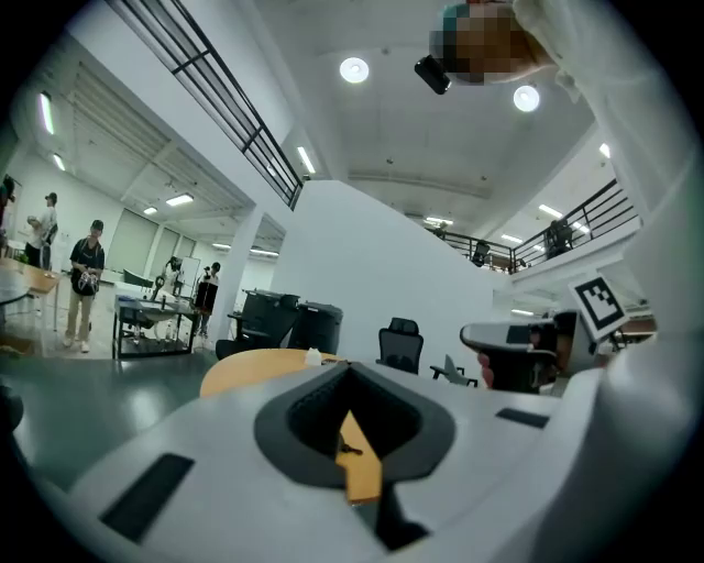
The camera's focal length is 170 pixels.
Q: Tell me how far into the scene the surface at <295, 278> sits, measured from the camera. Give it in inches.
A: 108.0 inches.
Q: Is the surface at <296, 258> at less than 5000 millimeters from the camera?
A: Yes.
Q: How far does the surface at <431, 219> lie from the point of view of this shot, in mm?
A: 6085 millimeters.
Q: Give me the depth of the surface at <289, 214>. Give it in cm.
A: 309.5 centimeters.
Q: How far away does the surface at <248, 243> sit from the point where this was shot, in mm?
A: 2250 millimeters.
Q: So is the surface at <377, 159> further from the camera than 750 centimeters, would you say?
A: No.
